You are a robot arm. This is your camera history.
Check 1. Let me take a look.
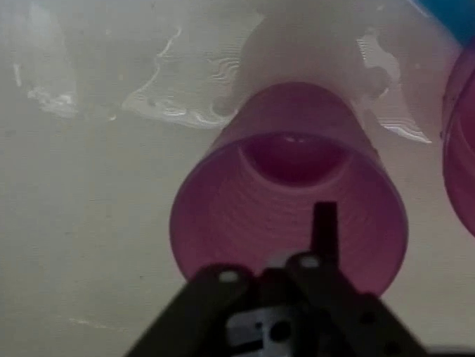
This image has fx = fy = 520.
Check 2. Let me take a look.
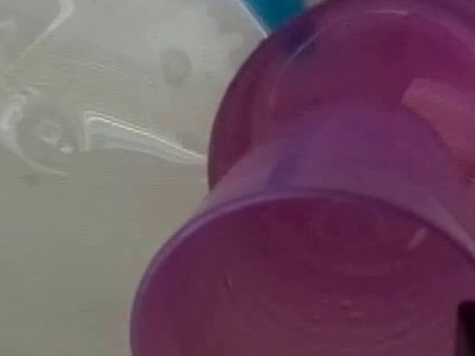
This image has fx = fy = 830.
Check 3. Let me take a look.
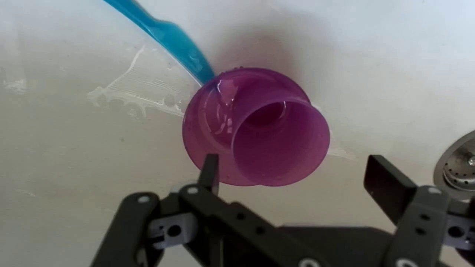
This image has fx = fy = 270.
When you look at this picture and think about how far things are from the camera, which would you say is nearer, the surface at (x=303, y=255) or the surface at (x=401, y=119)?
the surface at (x=303, y=255)
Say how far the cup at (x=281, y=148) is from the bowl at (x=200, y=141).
0.082 m
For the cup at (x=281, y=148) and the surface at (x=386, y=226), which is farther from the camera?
the surface at (x=386, y=226)
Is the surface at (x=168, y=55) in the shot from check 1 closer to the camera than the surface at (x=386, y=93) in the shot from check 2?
yep
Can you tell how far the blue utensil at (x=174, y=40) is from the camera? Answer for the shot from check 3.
0.250 m
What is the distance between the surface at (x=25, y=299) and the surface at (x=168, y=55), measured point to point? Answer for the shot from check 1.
0.170 m
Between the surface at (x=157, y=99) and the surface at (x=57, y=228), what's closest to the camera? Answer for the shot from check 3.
the surface at (x=157, y=99)
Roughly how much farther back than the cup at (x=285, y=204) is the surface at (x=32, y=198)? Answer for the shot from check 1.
0.036 m
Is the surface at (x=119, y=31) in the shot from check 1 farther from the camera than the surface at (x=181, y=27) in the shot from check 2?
nope
